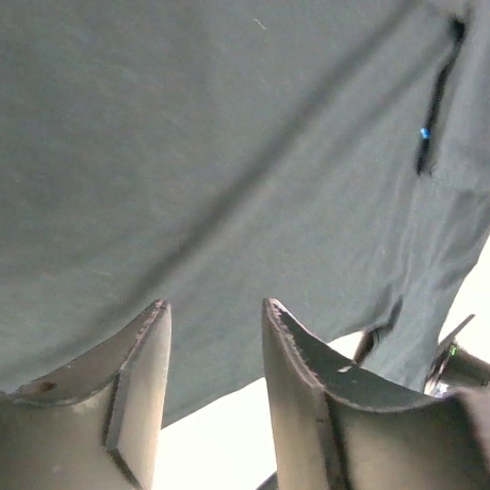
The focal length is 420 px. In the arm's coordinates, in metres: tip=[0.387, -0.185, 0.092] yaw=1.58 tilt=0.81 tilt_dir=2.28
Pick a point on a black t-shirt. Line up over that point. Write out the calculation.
Black t-shirt: at (132, 159)
Going straight down, the gripper lands at: (113, 253)
Offset right in the image ≈ 0.012 m
Offset up in the image ≈ 0.044 m
Image right, in the arm's axes = (cos(yaw), sin(yaw)) = (cos(1.58), sin(1.58)) = (-0.009, 1.000)
Image up, in the arm's axes = (-sin(yaw), cos(yaw)) = (-1.000, -0.009)
Move = offset right × image right + offset up × image up = 0.012 × (-0.009, 1.000) + 0.044 × (-1.000, -0.009) = (-0.044, 0.012) m
Target = tip + move = (0.387, -0.185) + (-0.044, 0.012) = (0.343, -0.173) m
Length of the move = √((-0.044)² + 0.012²) = 0.046 m
Lined up before the move (within 0.02 m)? 0.046 ≥ 0.02, so no
